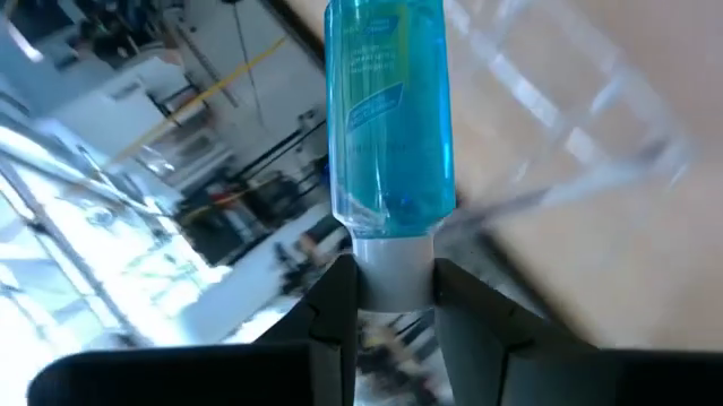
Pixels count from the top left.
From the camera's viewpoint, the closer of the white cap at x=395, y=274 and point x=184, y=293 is the white cap at x=395, y=274.
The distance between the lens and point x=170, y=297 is 2.9 m.
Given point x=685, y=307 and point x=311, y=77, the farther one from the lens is point x=311, y=77.
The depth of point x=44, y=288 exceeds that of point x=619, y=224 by 2.3 m.
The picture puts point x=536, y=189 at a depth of 0.3 m.
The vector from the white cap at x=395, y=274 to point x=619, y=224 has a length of 0.2 m.
